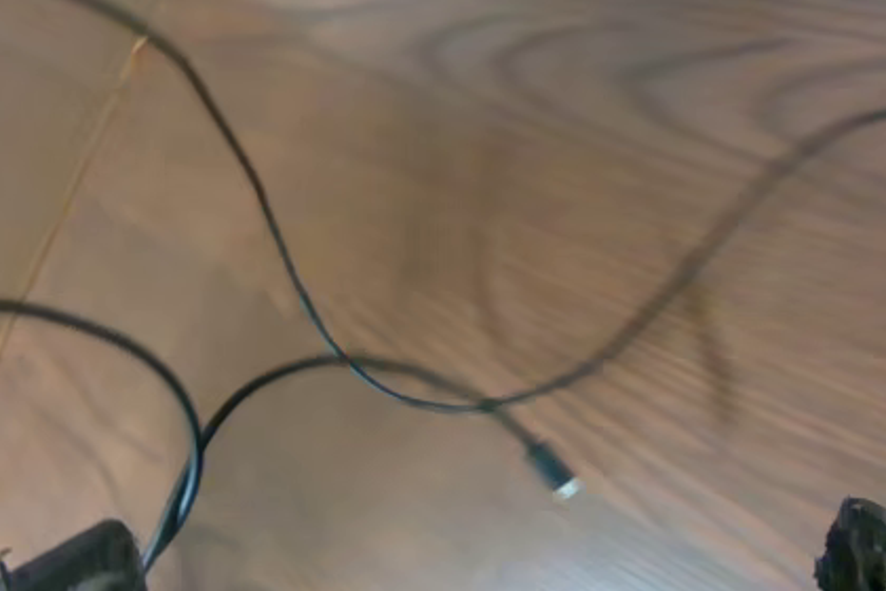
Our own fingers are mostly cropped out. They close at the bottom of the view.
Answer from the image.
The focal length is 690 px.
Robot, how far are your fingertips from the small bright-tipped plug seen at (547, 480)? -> 327mm
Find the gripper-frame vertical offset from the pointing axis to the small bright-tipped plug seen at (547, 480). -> 182mm down
